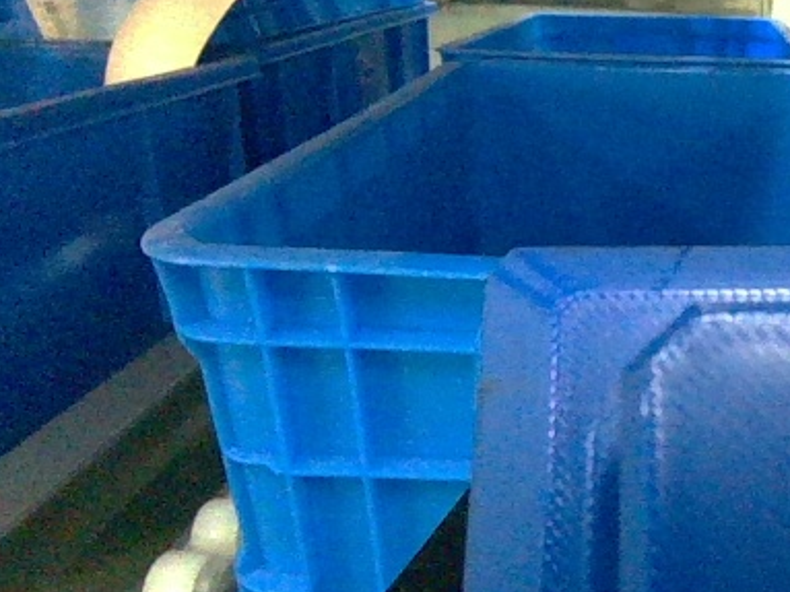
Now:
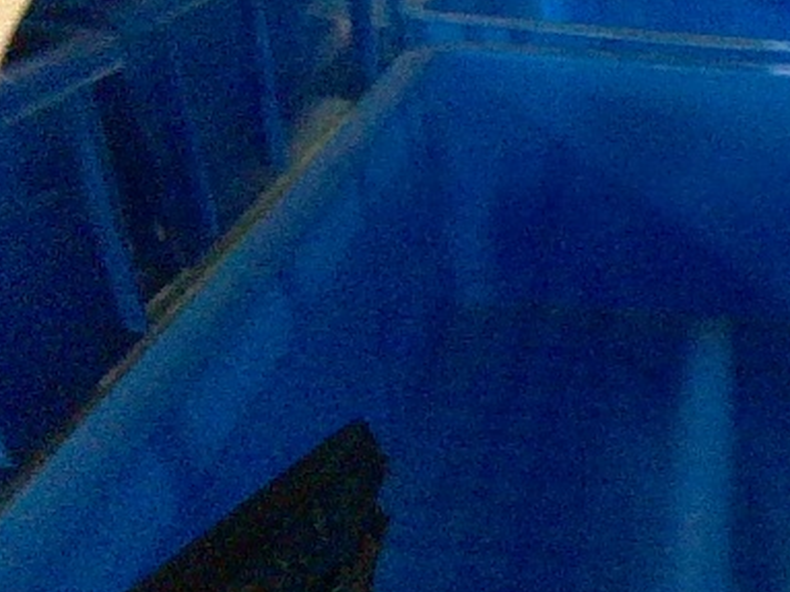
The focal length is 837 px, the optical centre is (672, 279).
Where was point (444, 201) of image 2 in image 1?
[468, 163]
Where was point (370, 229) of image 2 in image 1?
[427, 140]
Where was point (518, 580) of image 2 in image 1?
hidden
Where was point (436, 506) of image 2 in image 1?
hidden
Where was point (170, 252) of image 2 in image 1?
hidden
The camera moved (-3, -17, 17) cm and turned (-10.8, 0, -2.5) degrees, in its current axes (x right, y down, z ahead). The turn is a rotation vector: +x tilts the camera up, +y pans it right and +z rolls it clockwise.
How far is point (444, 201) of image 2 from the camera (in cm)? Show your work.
Match in image 1: (468, 163)
Lens distortion: small
Corrected for the turn = (468, 163) rotated by (10.8, 0, 2.5) degrees = (468, -14)
Shift in y = -14 − 201 = -215 px
Pixels from centre = -14 − 279 = -293 px
Depth = (focal length × move down − pixels from centre × move ahead) / shift = (837 × (-17) − (-293) × 17) / (-215) = (-14229 − (-4981)) / (-215) = -9248 / (-215) = 43.0 cm
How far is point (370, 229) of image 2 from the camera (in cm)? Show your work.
Match in image 1: (427, 140)
Lens distortion: small
Corrected for the turn = (427, 140) rotated by (10.8, 0, 2.5) degrees = (424, -41)
Shift in y = -41 − 229 = -270 px
Pixels from centre = -41 − 279 = -320 px
Depth = (focal length × move down − pixels from centre × move ahead) / shift = (837 × (-17) − (-320) × 17) / (-270) = (-14229 − (-5440)) / (-270) = -8789 / (-270) = 32.6 cm
